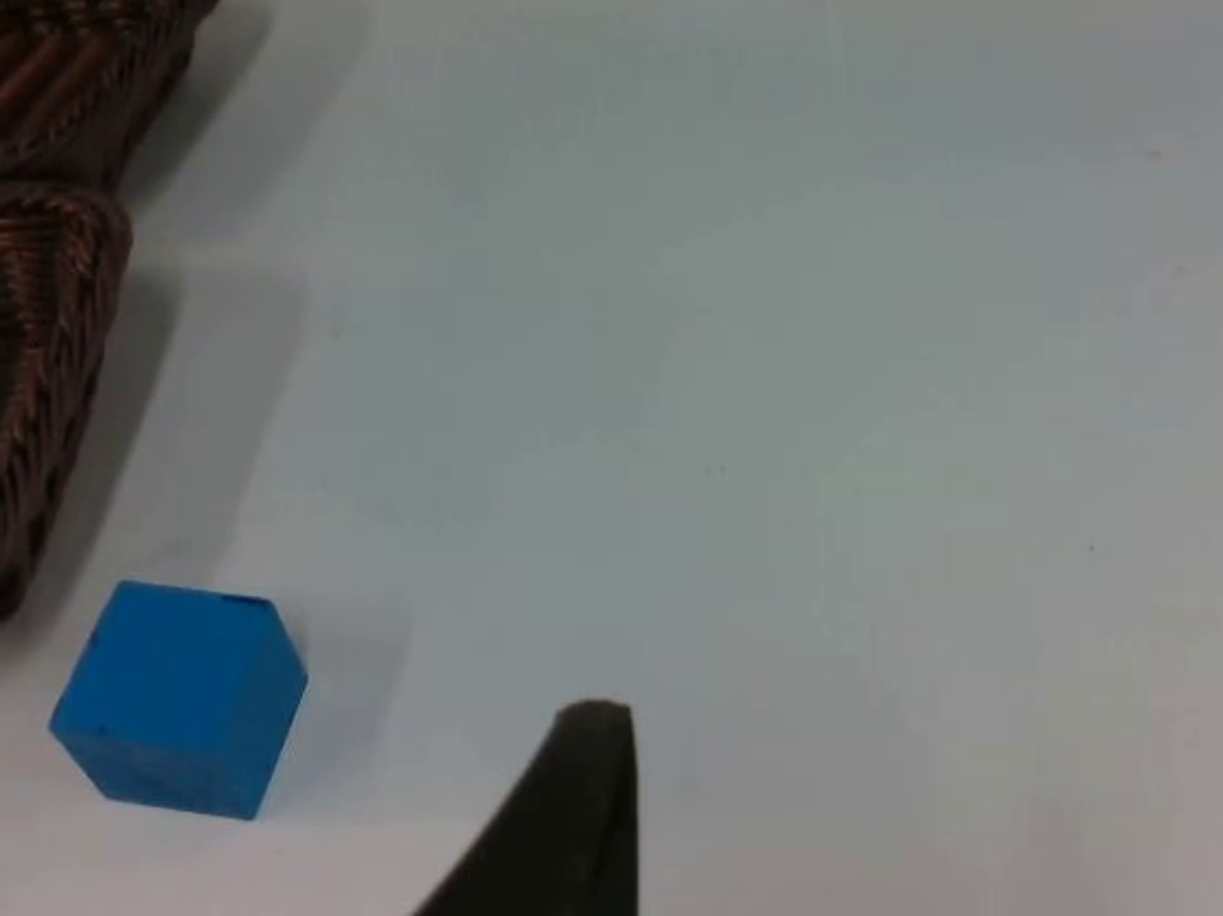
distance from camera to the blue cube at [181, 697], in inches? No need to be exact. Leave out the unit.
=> 15
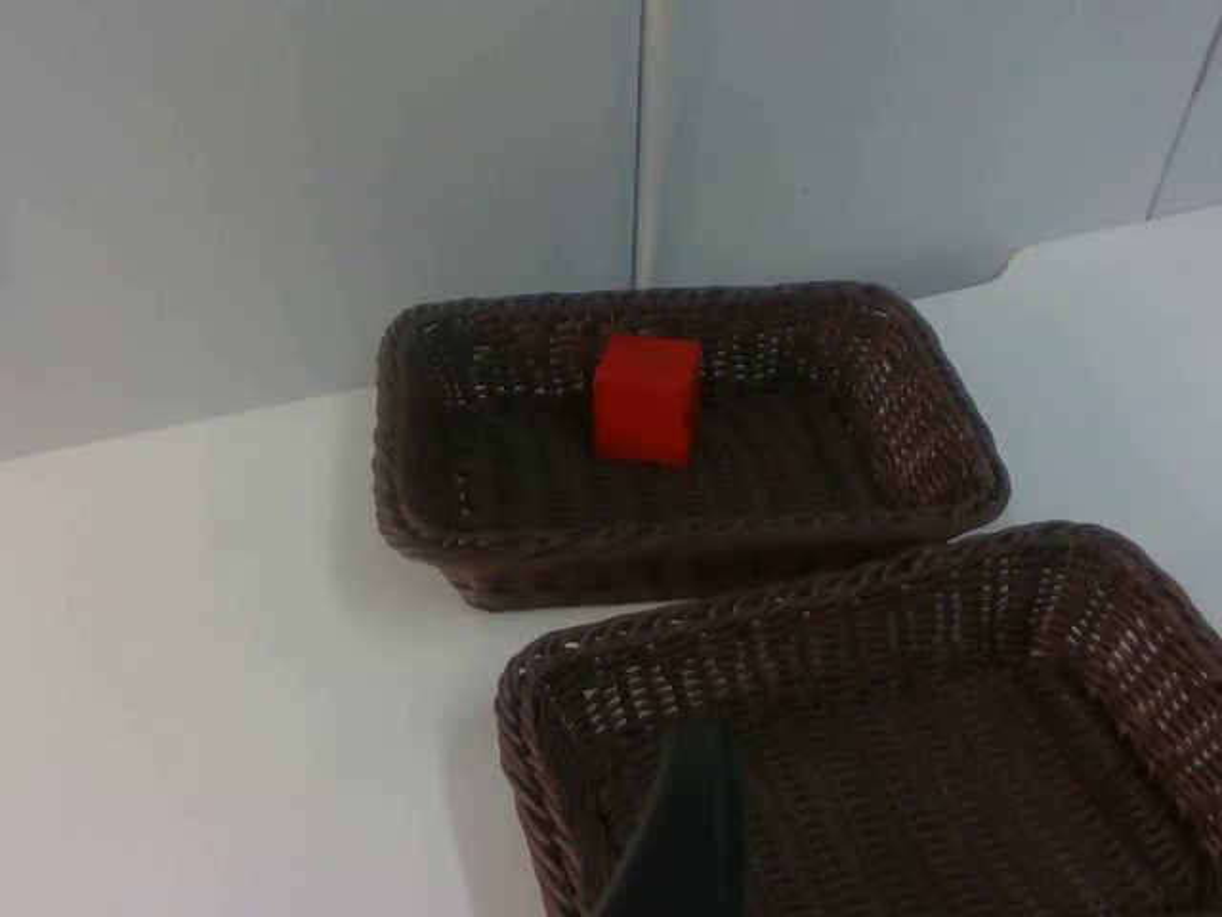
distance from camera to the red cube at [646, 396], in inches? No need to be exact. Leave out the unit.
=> 23
